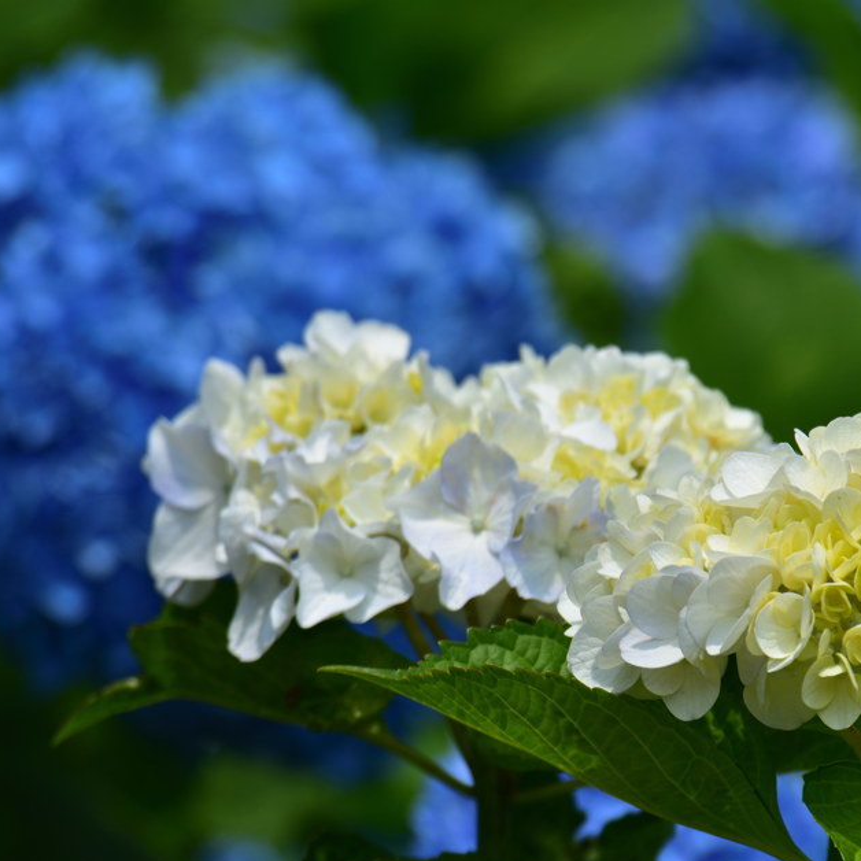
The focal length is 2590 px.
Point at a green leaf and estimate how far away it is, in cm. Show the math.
Location: (601, 730)
Edge pixels: (331, 667), (798, 853)
Size in pixels = sqrt((798 - 331)^2 + (853 - 667)^2) = 503 px
Real size ≈ 9.8 cm
Depth = focal length * real size / size in pixels = 2590 * 9.8 / 503 = 50.5 cm
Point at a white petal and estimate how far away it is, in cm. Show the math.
Location: (728, 602)
Edge pixels: (698, 646), (758, 557)
Size in pixels = sqrt((758 - 698)^2 + (646 - 557)^2) = 107 px
Real size ≈ 2.0 cm
Depth = focal length * real size / size in pixels = 2590 * 2.0 / 107 = 48.4 cm
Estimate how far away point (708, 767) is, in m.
0.505
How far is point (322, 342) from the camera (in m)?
0.586
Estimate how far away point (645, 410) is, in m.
0.567
